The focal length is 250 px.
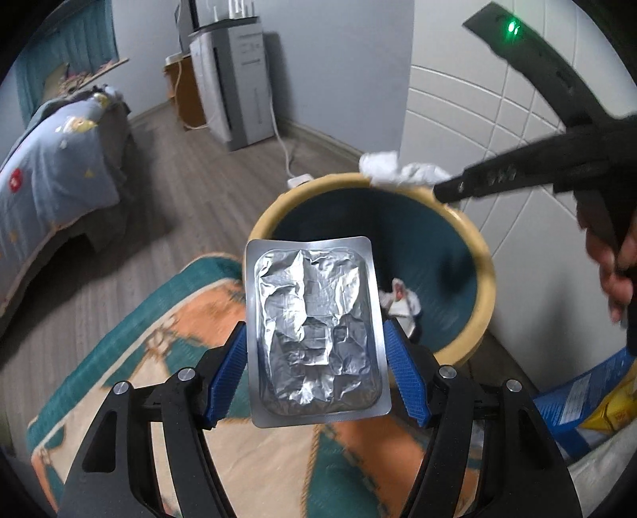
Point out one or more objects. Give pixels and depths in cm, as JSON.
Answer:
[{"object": "silver foil blister pack", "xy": [315, 331], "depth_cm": 10.7}, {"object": "bin", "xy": [484, 255], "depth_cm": 22.1}]

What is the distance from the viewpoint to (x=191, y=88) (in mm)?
1060

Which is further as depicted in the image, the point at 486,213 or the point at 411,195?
the point at 486,213

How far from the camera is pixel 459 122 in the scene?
0.949 feet

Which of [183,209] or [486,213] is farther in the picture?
[183,209]

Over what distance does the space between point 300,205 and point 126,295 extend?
0.579 m

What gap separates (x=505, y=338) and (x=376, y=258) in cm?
33.5

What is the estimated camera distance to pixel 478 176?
0.092 m

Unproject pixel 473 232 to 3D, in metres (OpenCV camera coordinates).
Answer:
(0.178, -0.035, 0.241)

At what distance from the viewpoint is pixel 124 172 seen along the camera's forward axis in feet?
3.297

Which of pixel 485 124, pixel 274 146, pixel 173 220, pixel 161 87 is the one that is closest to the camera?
pixel 485 124

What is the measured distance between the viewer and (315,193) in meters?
0.298

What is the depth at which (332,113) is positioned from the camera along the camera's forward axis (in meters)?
0.739

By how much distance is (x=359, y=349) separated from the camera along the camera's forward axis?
0.102 meters

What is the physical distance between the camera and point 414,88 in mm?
317

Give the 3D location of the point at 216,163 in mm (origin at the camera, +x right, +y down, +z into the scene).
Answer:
(-432, -420, 906)

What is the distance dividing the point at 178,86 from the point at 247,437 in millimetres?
1673

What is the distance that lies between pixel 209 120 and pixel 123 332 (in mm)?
1227
